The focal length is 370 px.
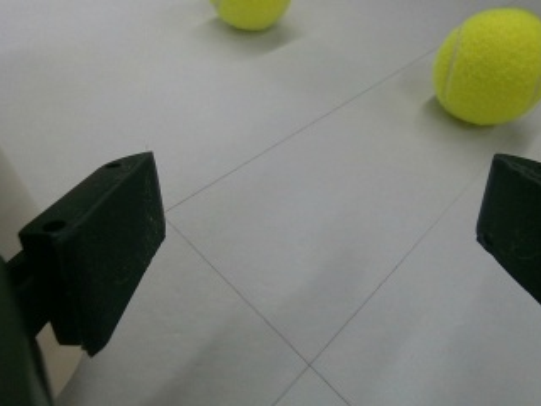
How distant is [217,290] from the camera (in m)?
0.147

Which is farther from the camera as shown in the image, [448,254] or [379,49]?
[379,49]

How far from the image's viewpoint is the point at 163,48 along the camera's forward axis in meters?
0.266

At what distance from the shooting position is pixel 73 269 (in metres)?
0.065

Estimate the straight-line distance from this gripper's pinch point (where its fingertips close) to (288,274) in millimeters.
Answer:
58

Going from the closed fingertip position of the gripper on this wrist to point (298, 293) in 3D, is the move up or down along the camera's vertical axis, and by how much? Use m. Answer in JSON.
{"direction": "down", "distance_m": 0.041}

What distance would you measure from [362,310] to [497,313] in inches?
2.29

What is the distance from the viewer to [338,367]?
13.0cm

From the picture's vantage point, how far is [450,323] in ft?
0.466

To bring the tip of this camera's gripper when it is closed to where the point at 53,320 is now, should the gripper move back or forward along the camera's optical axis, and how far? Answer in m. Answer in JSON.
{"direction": "back", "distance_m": 0.038}

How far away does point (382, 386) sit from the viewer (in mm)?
126

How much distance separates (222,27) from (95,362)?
0.252 meters

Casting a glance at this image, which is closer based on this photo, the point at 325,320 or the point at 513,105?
the point at 325,320

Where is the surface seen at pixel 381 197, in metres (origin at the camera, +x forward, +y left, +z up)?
(0.185, -0.057, 0.003)

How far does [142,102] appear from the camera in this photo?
0.222 metres

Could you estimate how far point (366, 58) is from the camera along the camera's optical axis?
0.905 ft

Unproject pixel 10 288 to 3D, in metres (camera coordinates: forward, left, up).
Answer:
(0.059, 0.040, -0.013)

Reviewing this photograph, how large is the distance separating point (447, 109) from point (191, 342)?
7.82 inches

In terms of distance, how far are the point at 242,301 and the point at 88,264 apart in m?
0.084

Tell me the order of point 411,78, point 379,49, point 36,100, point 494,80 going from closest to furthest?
1. point 494,80
2. point 36,100
3. point 411,78
4. point 379,49

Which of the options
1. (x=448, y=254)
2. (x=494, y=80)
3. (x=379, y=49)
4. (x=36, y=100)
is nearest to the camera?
(x=448, y=254)

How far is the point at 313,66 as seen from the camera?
26.3 centimetres

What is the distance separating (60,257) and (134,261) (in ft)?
0.072

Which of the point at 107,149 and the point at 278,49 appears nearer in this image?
the point at 107,149

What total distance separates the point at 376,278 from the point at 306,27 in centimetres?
23.1

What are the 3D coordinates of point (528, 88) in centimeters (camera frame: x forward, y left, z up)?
(18.8, -14.0, 6.2)

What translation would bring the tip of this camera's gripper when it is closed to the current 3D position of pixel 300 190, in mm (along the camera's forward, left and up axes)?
(77, -2, 2)
